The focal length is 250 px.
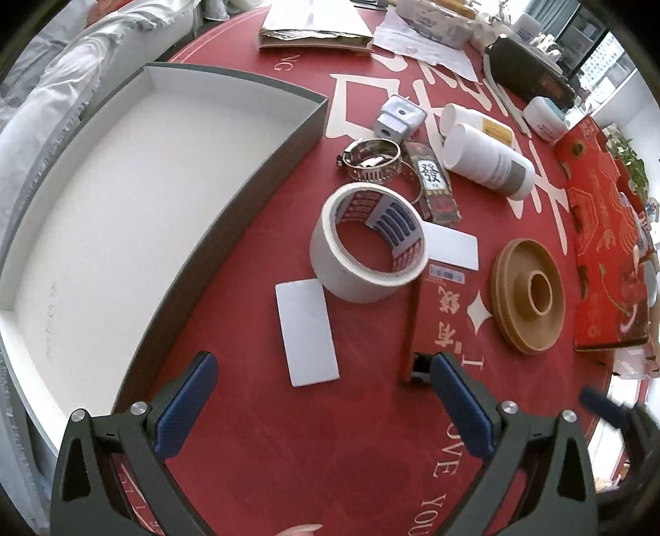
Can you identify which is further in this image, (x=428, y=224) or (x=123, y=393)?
(x=428, y=224)

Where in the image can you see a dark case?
[528,70]

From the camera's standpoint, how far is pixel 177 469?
0.108 metres

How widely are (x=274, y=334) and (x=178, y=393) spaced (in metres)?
0.066

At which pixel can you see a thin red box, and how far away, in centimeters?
(417, 313), 13.4 centimeters

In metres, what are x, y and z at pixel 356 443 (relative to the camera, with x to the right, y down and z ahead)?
(0.019, 0.092, 0.124)

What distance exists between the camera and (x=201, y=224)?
142 mm

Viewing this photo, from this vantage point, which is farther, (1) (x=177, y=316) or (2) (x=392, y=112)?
(2) (x=392, y=112)

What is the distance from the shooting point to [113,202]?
14.0 centimetres

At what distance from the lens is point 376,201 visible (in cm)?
13.1

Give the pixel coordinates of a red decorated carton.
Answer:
[602,248]

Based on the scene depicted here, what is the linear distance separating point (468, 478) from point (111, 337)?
0.873 ft

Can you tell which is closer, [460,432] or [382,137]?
[460,432]

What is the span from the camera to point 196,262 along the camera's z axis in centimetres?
11.1

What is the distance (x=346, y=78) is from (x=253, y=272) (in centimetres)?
21.4

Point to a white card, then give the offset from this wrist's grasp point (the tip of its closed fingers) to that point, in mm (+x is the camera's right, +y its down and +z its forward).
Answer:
[306, 332], offset (-8, -9, -4)

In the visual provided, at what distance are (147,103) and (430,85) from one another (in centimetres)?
31.4

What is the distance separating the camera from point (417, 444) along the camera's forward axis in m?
0.126

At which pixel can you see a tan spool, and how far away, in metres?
(528, 289), 0.131 metres

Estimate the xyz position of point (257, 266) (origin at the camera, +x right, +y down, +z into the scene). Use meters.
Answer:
(-0.038, -0.009, 0.142)

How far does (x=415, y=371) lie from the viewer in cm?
12.6

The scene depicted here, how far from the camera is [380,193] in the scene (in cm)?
12.5
